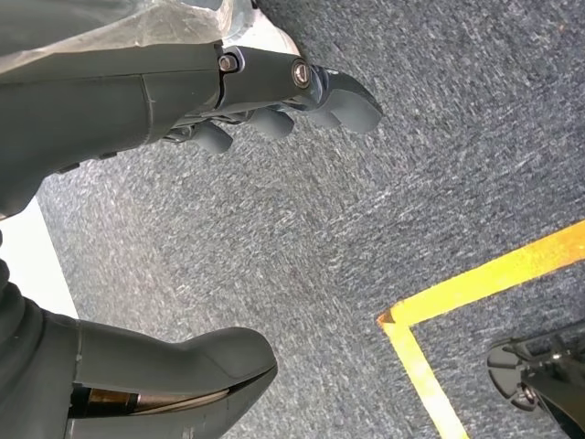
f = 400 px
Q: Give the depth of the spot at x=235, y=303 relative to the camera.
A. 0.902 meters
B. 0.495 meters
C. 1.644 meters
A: A
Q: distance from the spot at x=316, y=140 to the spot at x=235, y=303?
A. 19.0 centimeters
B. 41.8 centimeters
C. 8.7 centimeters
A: B
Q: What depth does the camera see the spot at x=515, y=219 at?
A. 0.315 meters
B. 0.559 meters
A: B
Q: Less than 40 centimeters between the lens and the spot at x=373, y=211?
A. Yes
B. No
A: B
